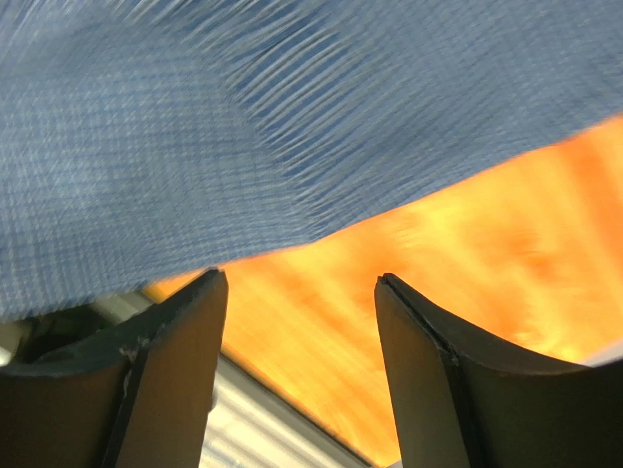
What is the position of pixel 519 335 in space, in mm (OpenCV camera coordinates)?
(148, 72, 299)

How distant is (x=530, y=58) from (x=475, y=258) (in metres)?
0.117

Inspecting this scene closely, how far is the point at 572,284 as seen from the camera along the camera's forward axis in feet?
0.918

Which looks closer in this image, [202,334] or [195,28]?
[202,334]

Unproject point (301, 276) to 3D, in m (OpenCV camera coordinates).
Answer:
(-0.007, 0.027, 0.266)

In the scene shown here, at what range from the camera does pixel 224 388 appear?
31.0 centimetres

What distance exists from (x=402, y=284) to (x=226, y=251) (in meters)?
0.151

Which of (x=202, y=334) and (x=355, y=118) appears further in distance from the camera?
(x=355, y=118)

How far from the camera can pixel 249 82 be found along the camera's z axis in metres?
0.210

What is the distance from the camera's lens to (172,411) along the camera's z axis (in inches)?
3.54

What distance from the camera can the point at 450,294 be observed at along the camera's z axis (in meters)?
0.279

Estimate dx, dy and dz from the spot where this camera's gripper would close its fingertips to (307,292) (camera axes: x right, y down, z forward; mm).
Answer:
(1, 21, 123)

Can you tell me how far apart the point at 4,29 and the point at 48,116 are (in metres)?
0.042

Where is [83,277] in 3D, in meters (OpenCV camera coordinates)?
(-0.142, 0.027, 0.256)

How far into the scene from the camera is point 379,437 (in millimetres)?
346

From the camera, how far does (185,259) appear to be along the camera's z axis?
0.256m

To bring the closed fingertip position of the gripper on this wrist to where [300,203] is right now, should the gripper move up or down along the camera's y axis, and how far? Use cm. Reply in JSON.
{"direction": "up", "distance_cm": 3.4}

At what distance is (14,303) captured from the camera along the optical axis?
0.259m

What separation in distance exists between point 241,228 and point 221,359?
0.351 feet

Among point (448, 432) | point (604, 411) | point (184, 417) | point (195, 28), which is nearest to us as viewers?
point (604, 411)

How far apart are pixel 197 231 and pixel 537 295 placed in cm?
22.6

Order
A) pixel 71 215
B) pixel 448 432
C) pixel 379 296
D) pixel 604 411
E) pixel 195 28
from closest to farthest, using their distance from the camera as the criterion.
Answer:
pixel 604 411 < pixel 448 432 < pixel 379 296 < pixel 195 28 < pixel 71 215

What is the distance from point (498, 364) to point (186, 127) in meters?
0.195

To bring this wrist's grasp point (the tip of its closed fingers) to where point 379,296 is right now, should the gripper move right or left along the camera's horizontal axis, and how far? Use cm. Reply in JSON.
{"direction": "right", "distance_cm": 2.6}

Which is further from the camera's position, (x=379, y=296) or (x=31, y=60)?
(x=31, y=60)

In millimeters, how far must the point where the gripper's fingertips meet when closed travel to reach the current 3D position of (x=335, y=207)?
102

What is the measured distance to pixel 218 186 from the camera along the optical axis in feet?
0.770
